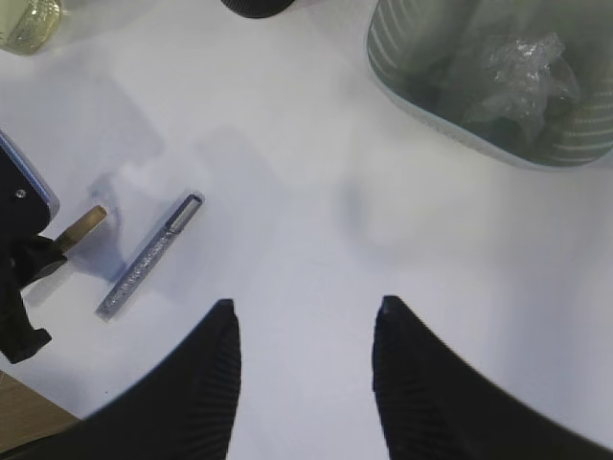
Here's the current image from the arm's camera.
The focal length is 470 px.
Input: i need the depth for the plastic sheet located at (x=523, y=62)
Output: 29.5 cm.
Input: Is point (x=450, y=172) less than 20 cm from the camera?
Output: No.
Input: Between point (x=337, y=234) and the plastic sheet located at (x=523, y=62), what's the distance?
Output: 16.9 cm.
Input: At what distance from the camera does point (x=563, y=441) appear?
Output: 6.2 cm.
